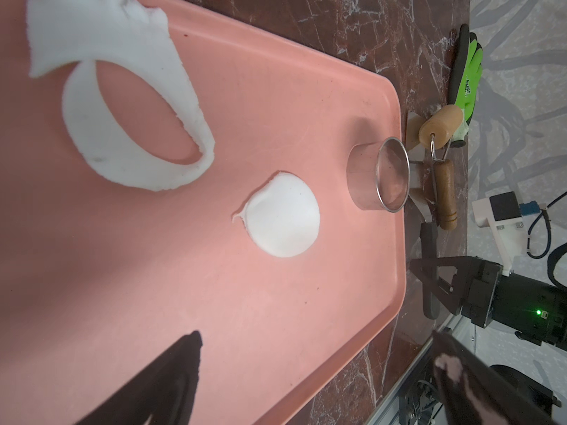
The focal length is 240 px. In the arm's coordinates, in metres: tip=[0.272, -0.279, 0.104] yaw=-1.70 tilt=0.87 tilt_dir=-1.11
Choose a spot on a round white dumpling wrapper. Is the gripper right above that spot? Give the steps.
Round white dumpling wrapper: at (279, 214)
Going straight down, the gripper lands at: (221, 290)
Gap right in the image: about 0.043 m
Gap up in the image: about 0.046 m
Image right, in the arm's axes = (cos(yaw), sin(yaw)) = (cos(-1.70), sin(-1.70)) = (-0.129, -0.992)
Image up, in the arm's axes = (-sin(yaw), cos(yaw)) = (0.992, -0.129)
Move = gap right * image right + gap up * image up = 0.043 * (-0.129, -0.992) + 0.046 * (0.992, -0.129) = (0.040, -0.049) m
Goal = tip + move = (0.272, -0.279) + (0.040, -0.049) = (0.312, -0.328) m
Distance to move = sqrt(0.040^2 + (-0.049)^2) = 0.063 m
Lined up (within 0.02 m)? 0.063 >= 0.02, so no
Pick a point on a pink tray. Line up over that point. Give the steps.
Pink tray: at (111, 267)
Going straight down, the gripper lands at: (221, 290)
Gap right in the image: about -0.055 m
Gap up in the image: about 0.024 m
Image right, in the arm's axes = (cos(yaw), sin(yaw)) = (cos(-1.70), sin(-1.70)) = (-0.129, -0.992)
Image up, in the arm's axes = (-sin(yaw), cos(yaw)) = (0.992, -0.129)
Move = gap right * image right + gap up * image up = -0.055 * (-0.129, -0.992) + 0.024 * (0.992, -0.129) = (0.031, 0.051) m
Goal = tip + move = (0.272, -0.279) + (0.031, 0.051) = (0.303, -0.228) m
Distance to move = sqrt(0.031^2 + 0.051^2) = 0.060 m
Lined up to begin with (within 0.02 m)? 0.060 >= 0.02, so no
